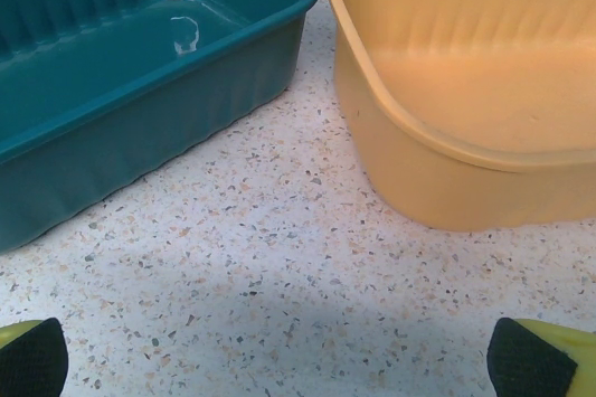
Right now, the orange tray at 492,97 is 233 millimeters from the gripper tips.
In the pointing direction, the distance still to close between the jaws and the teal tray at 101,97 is 91 millimeters.
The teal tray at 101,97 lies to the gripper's left.
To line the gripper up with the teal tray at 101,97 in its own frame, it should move 65 millimeters left and 28 millimeters up.
